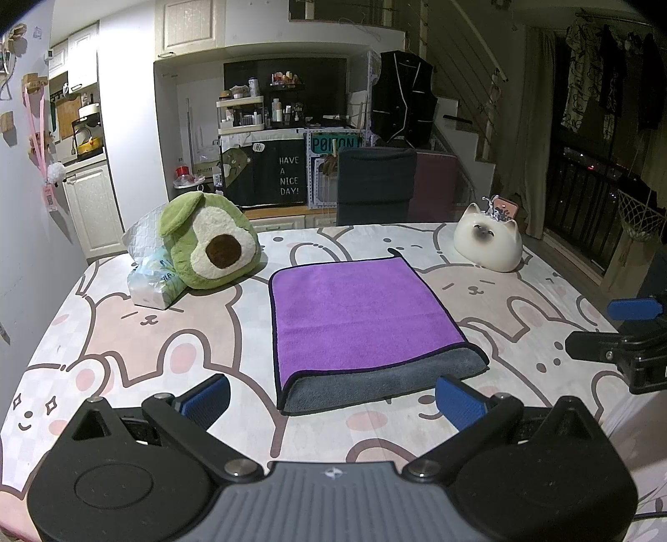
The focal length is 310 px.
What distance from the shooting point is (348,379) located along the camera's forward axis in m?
0.39

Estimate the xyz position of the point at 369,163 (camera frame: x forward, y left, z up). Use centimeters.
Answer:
(126.7, -16.6, 62.0)

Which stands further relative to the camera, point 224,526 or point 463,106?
point 463,106

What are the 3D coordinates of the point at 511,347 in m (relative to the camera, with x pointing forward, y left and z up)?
(0.450, -0.296, -0.072)

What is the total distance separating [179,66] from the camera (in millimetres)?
1586

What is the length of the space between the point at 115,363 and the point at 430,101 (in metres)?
2.30

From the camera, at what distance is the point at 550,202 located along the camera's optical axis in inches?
98.13

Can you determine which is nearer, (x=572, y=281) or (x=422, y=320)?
(x=422, y=320)

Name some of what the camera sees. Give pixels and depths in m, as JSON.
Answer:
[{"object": "dark upholstered chair", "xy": [375, 186], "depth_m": 1.344}, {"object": "green avocado-shaped plush cushion", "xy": [209, 246], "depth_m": 0.522}, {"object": "white ceramic cat-head ornament", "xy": [488, 242], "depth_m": 0.615}, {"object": "table", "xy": [125, 334], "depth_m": 0.455}, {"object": "crinkled plastic bag", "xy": [152, 279], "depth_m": 0.481}]

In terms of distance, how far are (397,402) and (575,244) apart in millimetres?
3028

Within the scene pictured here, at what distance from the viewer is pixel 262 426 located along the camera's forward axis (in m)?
0.34

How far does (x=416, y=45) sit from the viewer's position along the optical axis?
5.087 feet

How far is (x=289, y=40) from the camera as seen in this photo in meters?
1.42

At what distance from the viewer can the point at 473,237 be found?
0.64 meters

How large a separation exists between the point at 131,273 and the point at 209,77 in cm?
223.3

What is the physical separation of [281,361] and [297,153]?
1.97 m

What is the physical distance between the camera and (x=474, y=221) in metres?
0.64

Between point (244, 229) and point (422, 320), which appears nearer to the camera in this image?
point (422, 320)
